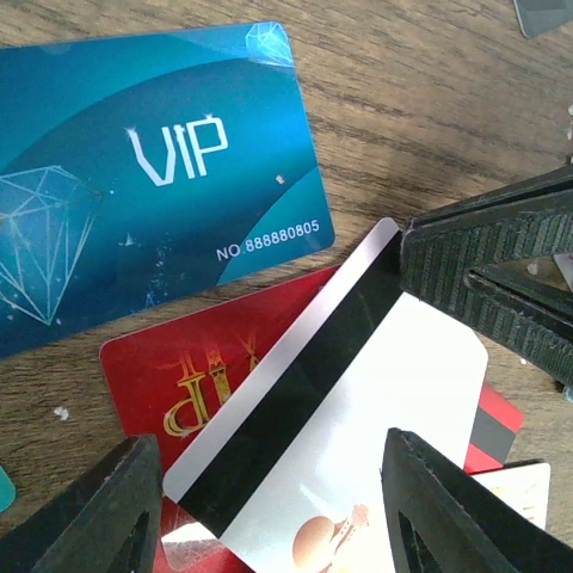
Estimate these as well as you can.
Q1. Suppose each object is pasted where the other one was. Is the blue VIP card located at column 75, row 185 now to the left or right of the white VIP card located at column 521, row 486?
A) left B) right
A1. B

Q2. With x growing to the right, is centre_x minus the blue VIP card located at column 75, row 185's x less than zero?
A) yes B) no
A2. B

Q3. If you had to nudge the white VIP card located at column 521, row 486 into the gripper's reach, which direction, left or right, in the camera frame would you nudge it?
A) right B) left
A3. B

Q4. Moving at the same steady speed straight from the camera, which could the gripper reach first, the white VIP card located at column 521, row 486 or the blue VIP card located at column 75, row 185?
A) the blue VIP card B) the white VIP card
A4. A

